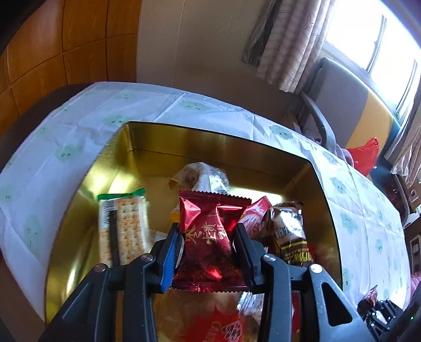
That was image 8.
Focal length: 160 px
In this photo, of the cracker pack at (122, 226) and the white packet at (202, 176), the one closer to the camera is the cracker pack.
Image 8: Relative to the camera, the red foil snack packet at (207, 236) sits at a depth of 10 cm.
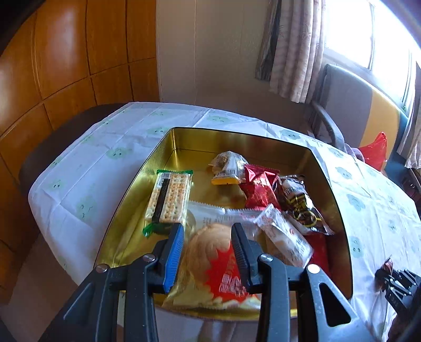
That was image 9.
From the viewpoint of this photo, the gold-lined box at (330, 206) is 19 cm away.
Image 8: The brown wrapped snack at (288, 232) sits 14 cm from the camera.
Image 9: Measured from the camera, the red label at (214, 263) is 13 cm away.
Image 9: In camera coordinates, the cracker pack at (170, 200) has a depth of 21 cm.
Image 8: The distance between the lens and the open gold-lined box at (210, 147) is 22 cm.
